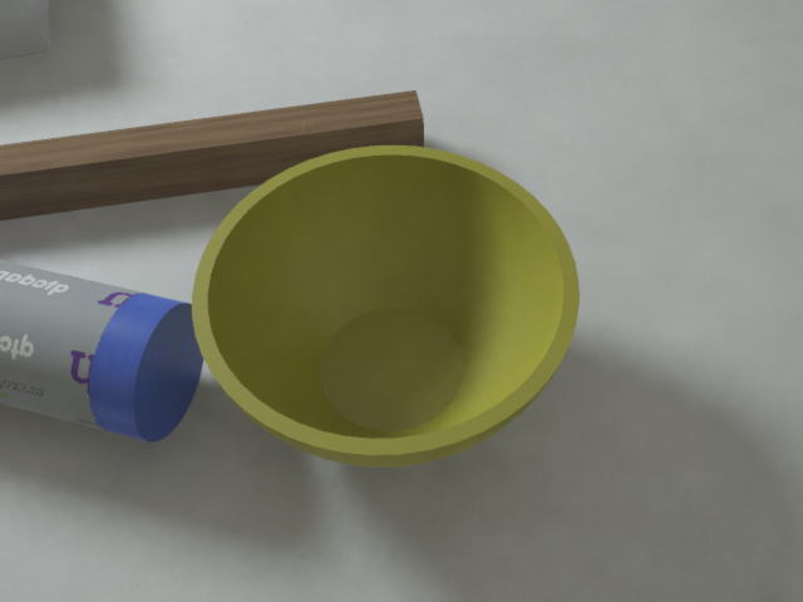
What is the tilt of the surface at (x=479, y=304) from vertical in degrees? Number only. 38
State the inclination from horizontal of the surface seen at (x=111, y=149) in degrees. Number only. 0
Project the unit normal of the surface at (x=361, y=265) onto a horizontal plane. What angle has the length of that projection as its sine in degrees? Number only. 52
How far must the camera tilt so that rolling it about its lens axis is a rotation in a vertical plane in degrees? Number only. 54
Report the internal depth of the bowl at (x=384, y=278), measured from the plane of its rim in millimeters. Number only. 51
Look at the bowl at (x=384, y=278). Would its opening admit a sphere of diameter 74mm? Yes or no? Yes.
